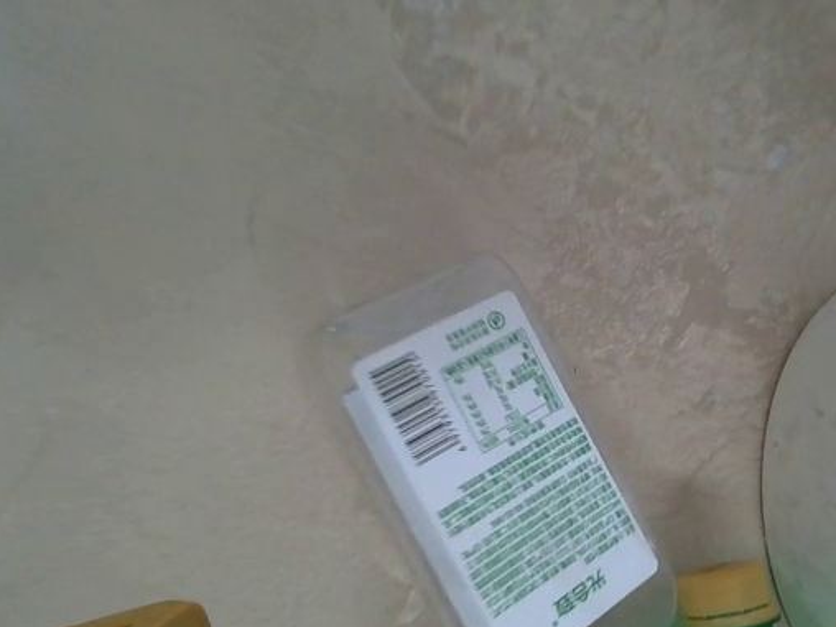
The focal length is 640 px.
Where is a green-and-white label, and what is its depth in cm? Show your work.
Position in the image: (504, 486)
Endpoints: (414, 531), (588, 438)
Apparent size = √((588 − 414)² + (531 − 438)²) = 197 px
Actual size ≈ 5.5 cm
Distance = focal length × actual size / apparent size = 640 × 5.5 / 197 = 17.9 cm
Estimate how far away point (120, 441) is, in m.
0.18
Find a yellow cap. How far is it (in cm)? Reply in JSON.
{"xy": [726, 596], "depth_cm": 20.1}
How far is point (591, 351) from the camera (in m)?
0.24
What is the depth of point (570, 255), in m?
0.24
